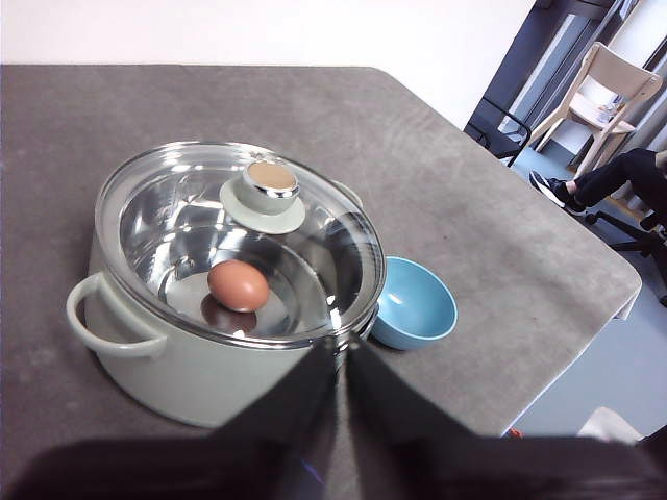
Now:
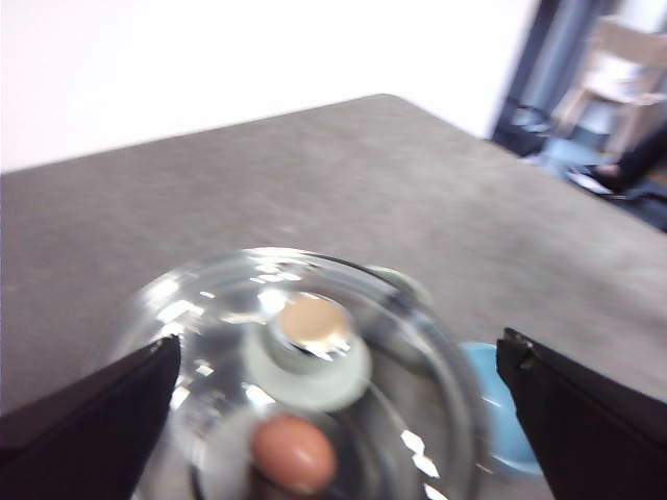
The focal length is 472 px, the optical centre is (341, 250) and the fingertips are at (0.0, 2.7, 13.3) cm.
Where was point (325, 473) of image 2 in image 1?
[260, 302]
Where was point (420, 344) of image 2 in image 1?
[344, 222]
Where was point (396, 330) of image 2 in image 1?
[331, 219]
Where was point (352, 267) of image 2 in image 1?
[309, 171]
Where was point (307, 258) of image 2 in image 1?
[277, 156]
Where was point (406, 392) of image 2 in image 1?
[327, 263]
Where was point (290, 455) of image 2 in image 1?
[238, 285]
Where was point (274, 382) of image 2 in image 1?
[237, 213]
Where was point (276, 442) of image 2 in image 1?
[229, 276]
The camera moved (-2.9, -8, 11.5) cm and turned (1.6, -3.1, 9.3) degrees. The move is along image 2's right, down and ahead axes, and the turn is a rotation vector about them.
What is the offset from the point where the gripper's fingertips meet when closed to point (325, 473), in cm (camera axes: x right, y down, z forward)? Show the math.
In image 1: (260, 302)
Lens distortion: small
Without the rotation = (260, 302) rotated by (-1.6, 3.1, -9.3) degrees = (296, 325)
Parallax in y = 325 - 473 = -148 px
Pixels from centre = 325 - 250 = 75 px
Depth = (focal length * move down - pixels from centre * move ahead) / parallax = (472 * (-8) - 75 * 11.5) / (-148) = (-3776 - 862.5) / (-148) = -4638.5 / (-148) = 31.3 cm
Right of the camera = (x - centre x) * depth / focal length = (325 - 341) * 31.3 / 472 = -1.1 cm
Down from the camera = (y - centre y) * depth / focal length = (473 - 250) * 31.3 / 472 = 14.8 cm
From the fingertips = (right, down, depth) - fingertips = (-1.1, 14.8, 31.3) - (0.0, 2.7, 13.3) = (-1.1, 12.1, 18.0) cm
Between the fingers? no
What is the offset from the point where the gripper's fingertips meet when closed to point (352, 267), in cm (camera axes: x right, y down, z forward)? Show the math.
In image 1: (309, 171)
Lens distortion: small
Without the rotation = (309, 171) rotated by (-1.6, 3.1, -9.3) degrees = (323, 189)
Parallax in y = 189 - 267 = -78 px
Pixels from centre = 189 - 250 = -61 px
Depth = (focal length * move down - pixels from centre * move ahead) / parallax = (472 * (-8) - (-61) * 11.5) / (-78) = (-3776 - (-701.5)) / (-78) = -3074.5 / (-78) = 39.4 cm
Right of the camera = (x - centre x) * depth / focal length = (352 - 341) * 39.4 / 472 = 0.9 cm
Down from the camera = (y - centre y) * depth / focal length = (267 - 250) * 39.4 / 472 = 1.4 cm
From the fingertips = (right, down, depth) - fingertips = (0.9, 1.4, 39.4) - (0.0, 2.7, 13.3) = (0.9, -1.3, 26.1) cm
Between the fingers? no
